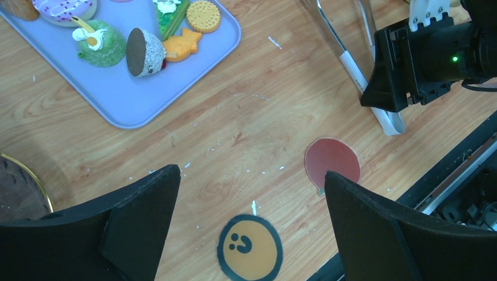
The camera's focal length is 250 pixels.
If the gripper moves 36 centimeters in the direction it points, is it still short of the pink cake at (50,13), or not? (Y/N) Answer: N
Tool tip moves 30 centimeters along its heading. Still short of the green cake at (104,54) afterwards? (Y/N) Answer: N
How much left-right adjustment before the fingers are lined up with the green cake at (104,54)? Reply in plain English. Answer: The horizontal offset in the image from the tool tip to the green cake at (104,54) is 19 centimeters left.
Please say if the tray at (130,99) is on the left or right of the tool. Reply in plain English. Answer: The tray lies to the gripper's left.
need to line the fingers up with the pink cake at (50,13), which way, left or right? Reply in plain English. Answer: In this image, the pink cake at (50,13) sits on the gripper's left.
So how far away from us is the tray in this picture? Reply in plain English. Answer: The tray lies at roughly 33 centimeters from the camera.
